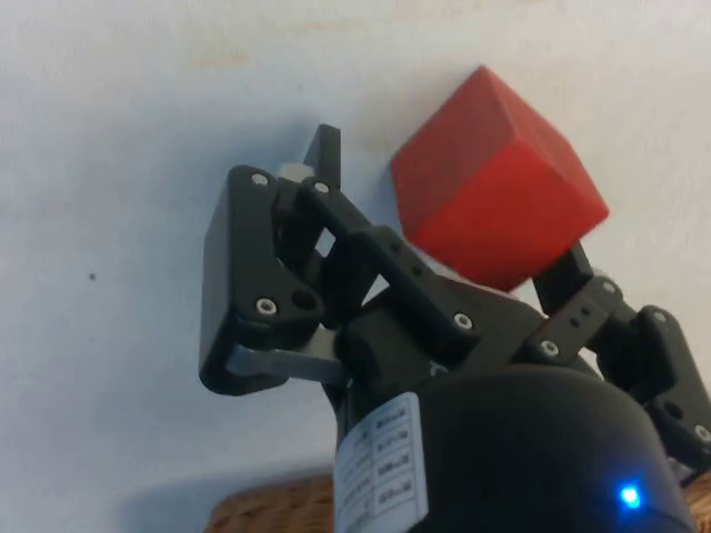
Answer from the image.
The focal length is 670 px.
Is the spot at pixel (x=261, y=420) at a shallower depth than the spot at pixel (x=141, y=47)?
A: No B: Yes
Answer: A
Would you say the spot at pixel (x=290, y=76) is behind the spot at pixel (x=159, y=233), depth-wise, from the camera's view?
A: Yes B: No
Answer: B
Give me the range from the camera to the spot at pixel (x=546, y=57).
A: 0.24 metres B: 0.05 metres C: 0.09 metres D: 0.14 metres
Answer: A
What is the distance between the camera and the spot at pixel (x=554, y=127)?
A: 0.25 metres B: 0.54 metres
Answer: A
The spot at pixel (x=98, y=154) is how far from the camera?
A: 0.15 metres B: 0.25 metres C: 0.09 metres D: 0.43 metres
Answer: B
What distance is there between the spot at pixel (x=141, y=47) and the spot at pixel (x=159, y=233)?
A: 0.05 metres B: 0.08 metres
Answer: B
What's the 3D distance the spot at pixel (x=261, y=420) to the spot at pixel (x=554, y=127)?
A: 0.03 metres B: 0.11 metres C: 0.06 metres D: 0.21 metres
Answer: D
